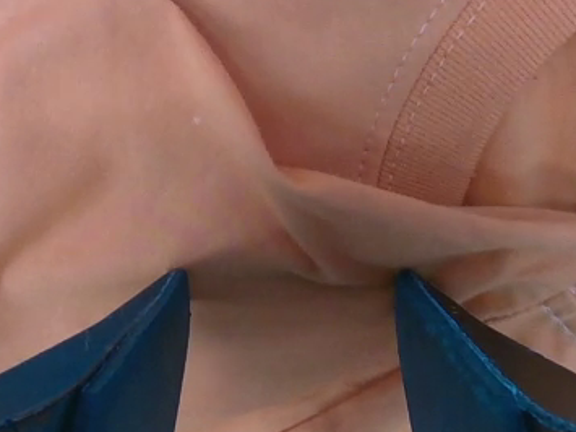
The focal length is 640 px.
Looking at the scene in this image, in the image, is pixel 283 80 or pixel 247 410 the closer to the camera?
pixel 283 80

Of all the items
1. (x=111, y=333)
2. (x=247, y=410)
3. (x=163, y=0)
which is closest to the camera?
(x=111, y=333)

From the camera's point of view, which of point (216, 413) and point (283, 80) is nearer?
point (283, 80)

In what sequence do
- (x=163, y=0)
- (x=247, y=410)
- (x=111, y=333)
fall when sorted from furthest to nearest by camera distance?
(x=247, y=410) → (x=163, y=0) → (x=111, y=333)

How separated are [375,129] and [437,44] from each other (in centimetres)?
2.2

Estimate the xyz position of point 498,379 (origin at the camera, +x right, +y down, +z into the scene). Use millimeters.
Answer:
(29, 22, 87)

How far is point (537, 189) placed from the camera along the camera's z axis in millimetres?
139

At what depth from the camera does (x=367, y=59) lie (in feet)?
0.437

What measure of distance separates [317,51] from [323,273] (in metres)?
0.049

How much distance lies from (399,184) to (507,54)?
3.5 centimetres

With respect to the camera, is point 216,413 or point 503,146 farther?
point 216,413

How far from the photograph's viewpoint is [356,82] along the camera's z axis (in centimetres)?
13.5

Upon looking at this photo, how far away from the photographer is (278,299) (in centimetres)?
15.1

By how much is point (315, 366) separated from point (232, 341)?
2.1cm

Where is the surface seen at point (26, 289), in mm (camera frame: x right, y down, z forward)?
(-64, 18, 157)

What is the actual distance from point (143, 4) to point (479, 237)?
0.281 feet

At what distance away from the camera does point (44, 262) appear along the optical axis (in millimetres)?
153

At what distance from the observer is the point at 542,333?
14.7 centimetres

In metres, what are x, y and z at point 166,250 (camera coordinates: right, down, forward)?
(-0.028, 0.008, 0.146)

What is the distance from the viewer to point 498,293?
146 mm

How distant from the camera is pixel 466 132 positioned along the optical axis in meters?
0.135

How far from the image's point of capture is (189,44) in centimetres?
13.3

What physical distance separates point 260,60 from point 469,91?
1.75 inches
